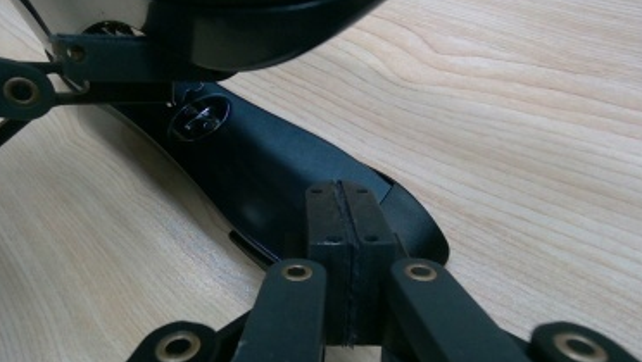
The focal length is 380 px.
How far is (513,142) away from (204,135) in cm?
12.2

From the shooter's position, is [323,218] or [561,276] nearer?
[323,218]

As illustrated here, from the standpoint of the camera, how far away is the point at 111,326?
12.3 centimetres

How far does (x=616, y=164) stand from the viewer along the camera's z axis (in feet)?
0.445

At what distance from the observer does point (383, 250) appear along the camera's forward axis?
66 mm

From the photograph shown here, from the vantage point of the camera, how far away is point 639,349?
10.2 cm

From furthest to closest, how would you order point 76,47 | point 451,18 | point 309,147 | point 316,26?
point 451,18 → point 309,147 → point 76,47 → point 316,26

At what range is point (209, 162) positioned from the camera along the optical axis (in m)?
0.146

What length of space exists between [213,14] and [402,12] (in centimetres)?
18.0

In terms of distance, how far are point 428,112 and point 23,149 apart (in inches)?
7.83

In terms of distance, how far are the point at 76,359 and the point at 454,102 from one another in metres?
0.171

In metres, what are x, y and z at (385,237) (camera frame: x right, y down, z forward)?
(0.012, 0.010, 0.068)

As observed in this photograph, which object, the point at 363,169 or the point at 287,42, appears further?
the point at 363,169

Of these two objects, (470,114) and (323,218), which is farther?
(470,114)

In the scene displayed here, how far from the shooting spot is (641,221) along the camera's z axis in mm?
122

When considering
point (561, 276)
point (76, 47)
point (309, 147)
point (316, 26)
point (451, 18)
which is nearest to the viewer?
point (316, 26)

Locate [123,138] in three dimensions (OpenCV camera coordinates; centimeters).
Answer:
(-9.6, -2.1, 17.8)

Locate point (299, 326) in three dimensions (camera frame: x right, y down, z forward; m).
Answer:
(-0.003, 0.020, 0.050)

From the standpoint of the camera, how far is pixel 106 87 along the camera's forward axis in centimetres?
8.5

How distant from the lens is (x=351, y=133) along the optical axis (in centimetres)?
16.1

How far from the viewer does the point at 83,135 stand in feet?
0.601

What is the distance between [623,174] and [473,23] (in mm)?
103

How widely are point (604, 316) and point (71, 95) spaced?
0.483 feet
